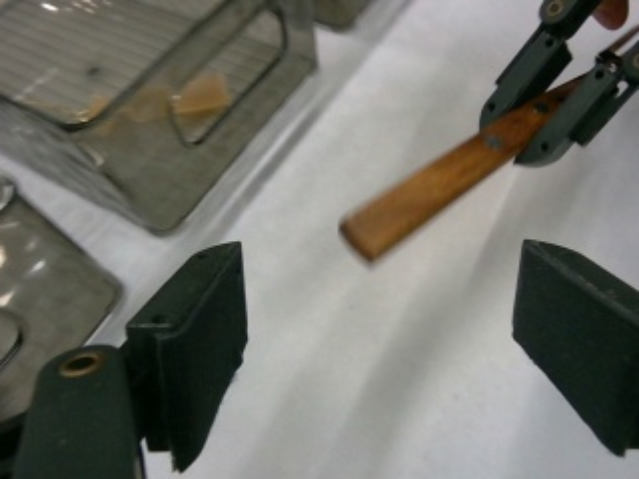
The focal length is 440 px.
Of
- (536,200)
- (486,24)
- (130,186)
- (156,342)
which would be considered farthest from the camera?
(486,24)

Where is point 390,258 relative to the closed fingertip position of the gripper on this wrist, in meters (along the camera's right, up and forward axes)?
(0.016, -0.001, 0.089)

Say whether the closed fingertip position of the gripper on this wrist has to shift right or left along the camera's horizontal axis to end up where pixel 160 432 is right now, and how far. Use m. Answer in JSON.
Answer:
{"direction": "left", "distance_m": 0.042}

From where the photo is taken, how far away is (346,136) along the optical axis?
244 millimetres

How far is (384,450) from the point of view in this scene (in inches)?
6.36

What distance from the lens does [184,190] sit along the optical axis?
0.21 metres

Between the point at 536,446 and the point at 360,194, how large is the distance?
134mm

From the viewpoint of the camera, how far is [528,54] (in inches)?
5.93

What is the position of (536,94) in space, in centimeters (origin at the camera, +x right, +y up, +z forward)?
(8.1, 5.4, 15.5)

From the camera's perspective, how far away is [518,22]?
0.924 ft

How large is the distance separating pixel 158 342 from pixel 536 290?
71 mm

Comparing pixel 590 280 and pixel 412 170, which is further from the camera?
pixel 412 170

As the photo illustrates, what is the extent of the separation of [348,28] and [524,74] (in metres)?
0.17

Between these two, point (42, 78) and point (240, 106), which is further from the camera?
point (42, 78)

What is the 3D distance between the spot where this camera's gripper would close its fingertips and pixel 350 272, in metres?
0.09

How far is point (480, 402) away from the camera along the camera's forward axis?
0.543ft

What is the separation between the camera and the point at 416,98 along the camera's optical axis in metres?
0.25

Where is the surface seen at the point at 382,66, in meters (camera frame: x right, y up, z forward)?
(0.040, 0.109, 0.271)

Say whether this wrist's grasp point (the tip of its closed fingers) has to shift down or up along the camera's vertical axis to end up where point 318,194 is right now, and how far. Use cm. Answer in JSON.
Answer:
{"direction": "up", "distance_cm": 3.1}

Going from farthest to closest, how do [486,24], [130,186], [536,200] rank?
[486,24], [536,200], [130,186]

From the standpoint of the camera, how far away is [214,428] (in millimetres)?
173

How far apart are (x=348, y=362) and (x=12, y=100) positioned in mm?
161

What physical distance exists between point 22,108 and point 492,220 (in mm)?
200

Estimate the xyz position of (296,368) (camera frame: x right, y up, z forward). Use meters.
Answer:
(-0.009, -0.053, 0.181)

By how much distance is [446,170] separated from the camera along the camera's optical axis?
5.26 inches
